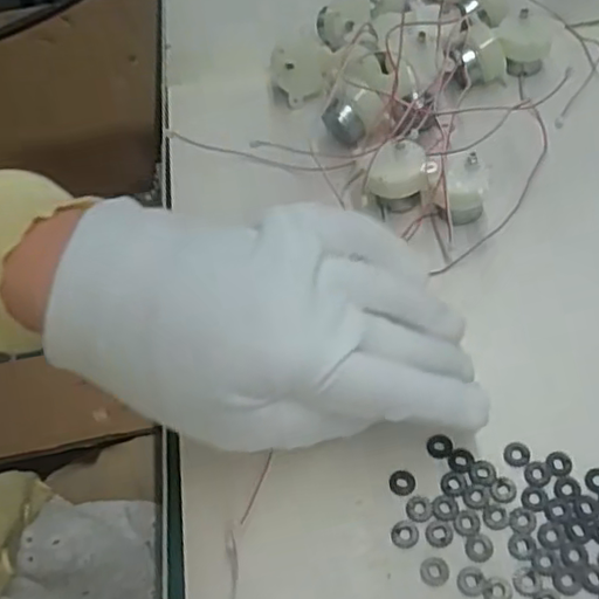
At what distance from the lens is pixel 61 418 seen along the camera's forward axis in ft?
1.921

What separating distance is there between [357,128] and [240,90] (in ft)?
0.302

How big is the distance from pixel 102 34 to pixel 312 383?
25.30 inches

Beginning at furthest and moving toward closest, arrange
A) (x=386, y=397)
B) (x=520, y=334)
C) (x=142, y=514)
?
(x=142, y=514), (x=520, y=334), (x=386, y=397)

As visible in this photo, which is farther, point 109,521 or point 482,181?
point 109,521

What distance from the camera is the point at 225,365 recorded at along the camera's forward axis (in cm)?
23.8

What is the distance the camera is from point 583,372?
29.9cm

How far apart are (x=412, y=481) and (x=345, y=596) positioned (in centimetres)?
5.2

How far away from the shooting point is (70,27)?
77.9cm

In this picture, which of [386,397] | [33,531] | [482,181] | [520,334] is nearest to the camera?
[386,397]

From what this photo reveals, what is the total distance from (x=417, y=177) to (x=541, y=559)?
0.188m

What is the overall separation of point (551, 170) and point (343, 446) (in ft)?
0.647

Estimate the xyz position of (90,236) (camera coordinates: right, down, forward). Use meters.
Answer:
(-0.069, -0.020, 0.252)

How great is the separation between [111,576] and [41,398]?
0.239 metres

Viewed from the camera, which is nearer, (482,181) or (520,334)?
(520,334)

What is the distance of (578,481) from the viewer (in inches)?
10.64

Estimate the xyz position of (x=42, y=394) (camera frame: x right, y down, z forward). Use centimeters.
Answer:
(-20.4, 8.0, 59.7)

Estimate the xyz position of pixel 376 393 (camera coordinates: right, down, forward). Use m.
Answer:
(0.029, 0.035, 0.254)

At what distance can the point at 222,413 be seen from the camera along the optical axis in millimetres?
242

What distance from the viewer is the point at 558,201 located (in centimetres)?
35.9

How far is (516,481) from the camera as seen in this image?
0.274 m

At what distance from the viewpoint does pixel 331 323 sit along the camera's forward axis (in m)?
0.252

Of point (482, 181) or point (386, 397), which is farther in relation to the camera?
point (482, 181)
